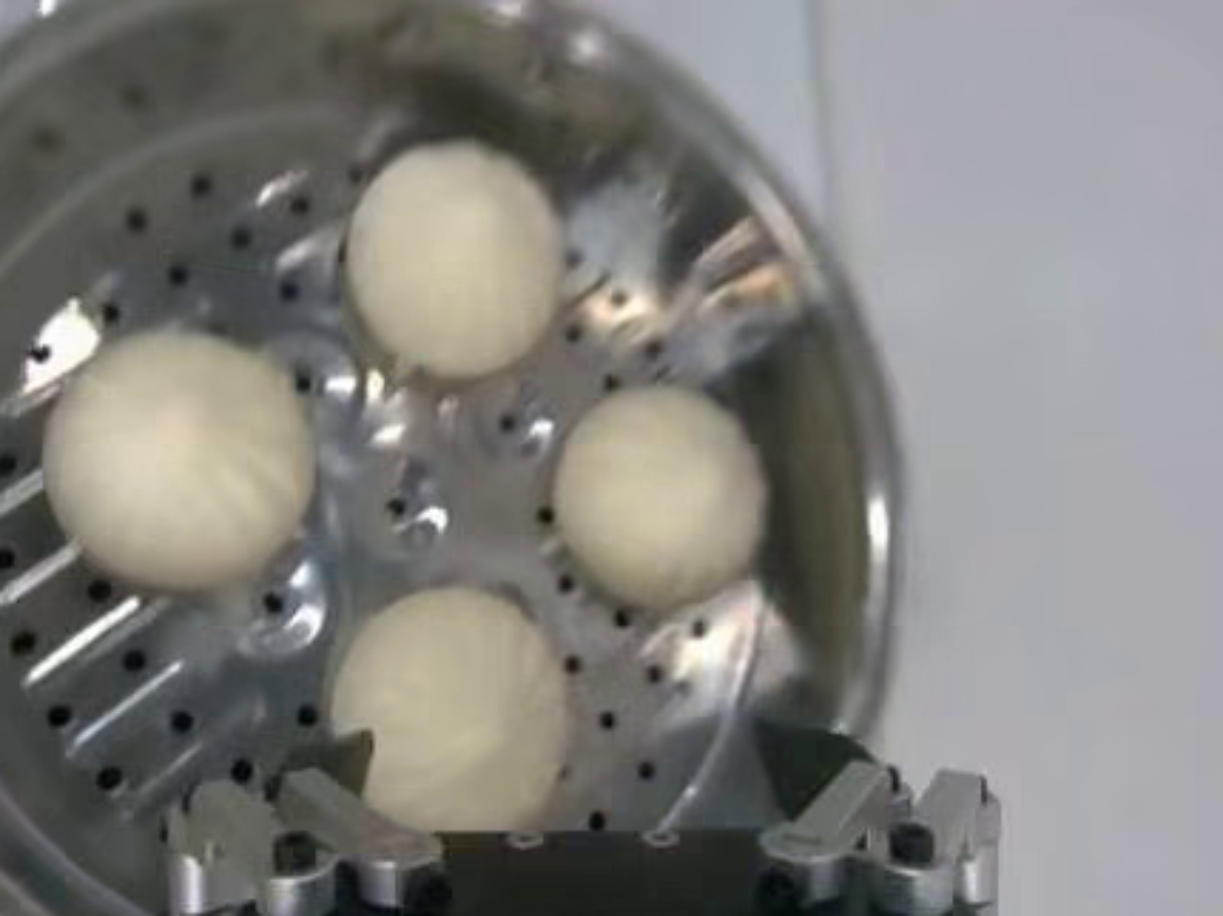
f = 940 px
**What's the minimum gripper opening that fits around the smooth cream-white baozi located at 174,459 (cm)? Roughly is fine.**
I'd put it at 7 centimeters.

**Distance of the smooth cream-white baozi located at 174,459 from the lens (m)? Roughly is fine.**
0.26 meters or so.

